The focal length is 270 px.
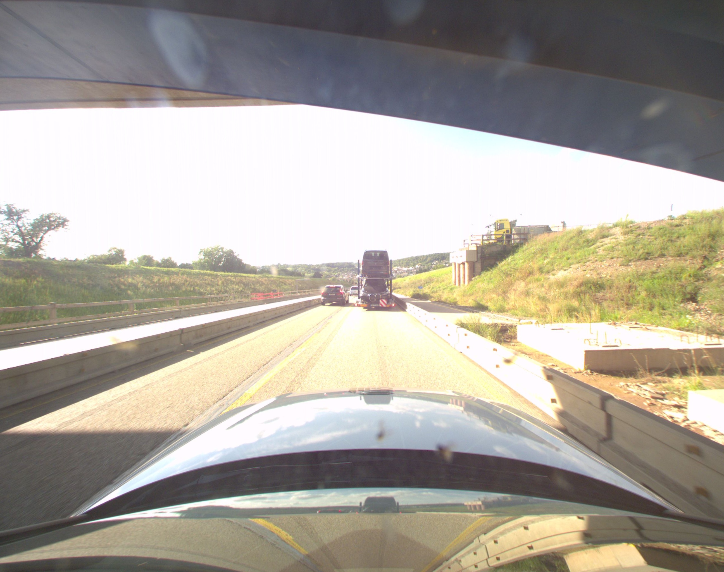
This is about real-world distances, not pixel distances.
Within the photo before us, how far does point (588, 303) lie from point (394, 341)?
10837 mm

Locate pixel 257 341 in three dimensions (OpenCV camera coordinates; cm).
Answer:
(-297, 154, 734)

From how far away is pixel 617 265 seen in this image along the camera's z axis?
1467 cm

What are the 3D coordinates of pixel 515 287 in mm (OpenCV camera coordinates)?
(9275, 208, 16926)

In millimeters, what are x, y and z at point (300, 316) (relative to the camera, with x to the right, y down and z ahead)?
(-3343, 1594, 13511)

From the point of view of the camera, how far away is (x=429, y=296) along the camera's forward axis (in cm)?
2805

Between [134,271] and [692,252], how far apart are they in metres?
79.7

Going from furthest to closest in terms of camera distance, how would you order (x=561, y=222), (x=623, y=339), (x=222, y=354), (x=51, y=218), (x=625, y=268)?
(x=51, y=218) > (x=561, y=222) > (x=625, y=268) > (x=623, y=339) > (x=222, y=354)

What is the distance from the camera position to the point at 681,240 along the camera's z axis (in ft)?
47.1

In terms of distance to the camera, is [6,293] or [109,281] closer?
[6,293]

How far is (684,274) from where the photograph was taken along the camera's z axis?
12.4 meters

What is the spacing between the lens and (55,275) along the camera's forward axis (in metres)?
41.8

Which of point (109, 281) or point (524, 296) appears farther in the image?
point (109, 281)

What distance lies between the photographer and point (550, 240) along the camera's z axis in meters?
23.5

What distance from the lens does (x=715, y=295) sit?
10459 millimetres

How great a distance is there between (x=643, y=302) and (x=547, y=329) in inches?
297

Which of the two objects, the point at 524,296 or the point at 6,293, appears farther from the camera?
the point at 6,293

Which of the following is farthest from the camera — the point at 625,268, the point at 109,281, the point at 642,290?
the point at 109,281

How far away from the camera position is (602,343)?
662 cm

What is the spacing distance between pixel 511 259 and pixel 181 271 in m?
79.7

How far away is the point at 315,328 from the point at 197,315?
1175 cm

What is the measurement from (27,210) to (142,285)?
2652 centimetres

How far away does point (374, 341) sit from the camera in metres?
7.38
